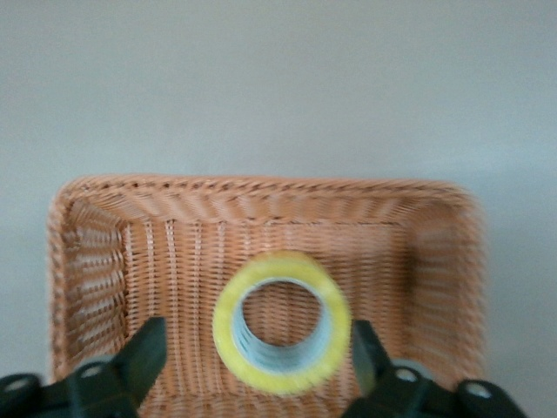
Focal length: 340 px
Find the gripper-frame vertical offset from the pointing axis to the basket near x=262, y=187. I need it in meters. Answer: Up: 0.073 m.
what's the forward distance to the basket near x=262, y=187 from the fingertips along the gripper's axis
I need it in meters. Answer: Approx. 0.112 m.
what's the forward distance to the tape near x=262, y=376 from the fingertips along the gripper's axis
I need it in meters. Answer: Approx. 0.108 m.
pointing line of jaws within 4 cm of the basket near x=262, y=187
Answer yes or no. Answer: No.
